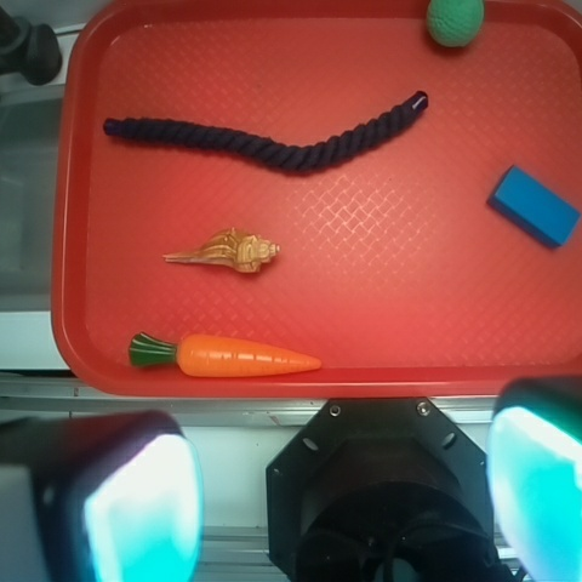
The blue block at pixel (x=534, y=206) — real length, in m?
0.064 m.
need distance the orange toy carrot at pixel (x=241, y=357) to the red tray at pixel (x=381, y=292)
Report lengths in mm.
106 mm.
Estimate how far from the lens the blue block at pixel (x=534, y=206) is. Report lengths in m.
0.280 m.
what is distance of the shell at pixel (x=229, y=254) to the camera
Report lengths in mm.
257 mm.
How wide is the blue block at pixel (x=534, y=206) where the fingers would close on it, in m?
0.034 m.
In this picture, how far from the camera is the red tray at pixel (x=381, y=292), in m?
0.288 m.
